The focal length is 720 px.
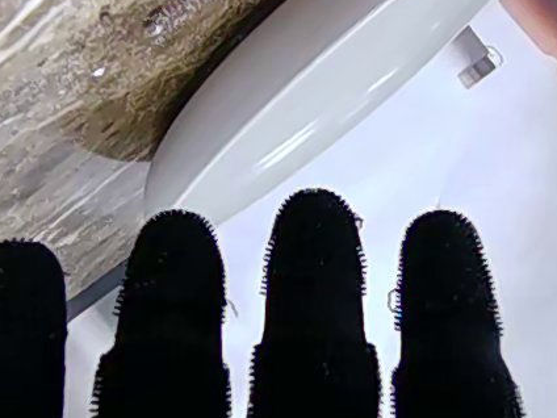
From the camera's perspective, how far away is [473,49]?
0.765 metres

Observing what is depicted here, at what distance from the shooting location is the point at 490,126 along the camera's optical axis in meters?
0.747

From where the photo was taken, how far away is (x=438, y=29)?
43.5 centimetres

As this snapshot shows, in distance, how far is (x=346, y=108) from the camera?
1.533 feet

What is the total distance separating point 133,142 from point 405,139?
45.4 cm

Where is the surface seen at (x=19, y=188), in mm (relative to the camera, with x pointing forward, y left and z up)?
(282, 99, 8)

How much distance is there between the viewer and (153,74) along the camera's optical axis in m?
0.272

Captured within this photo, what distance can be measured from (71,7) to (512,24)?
2.224 feet

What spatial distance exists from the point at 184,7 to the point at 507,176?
1.851 feet

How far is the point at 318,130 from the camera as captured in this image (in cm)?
46.8

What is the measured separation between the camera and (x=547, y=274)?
2.316 feet

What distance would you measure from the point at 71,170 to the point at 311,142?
0.688 feet

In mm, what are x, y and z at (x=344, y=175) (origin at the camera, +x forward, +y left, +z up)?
(716, -68, 33)

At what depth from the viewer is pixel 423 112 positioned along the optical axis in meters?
0.743

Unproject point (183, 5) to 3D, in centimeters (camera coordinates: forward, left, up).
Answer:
(23.8, 3.0, 6.6)

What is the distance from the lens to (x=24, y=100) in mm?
221
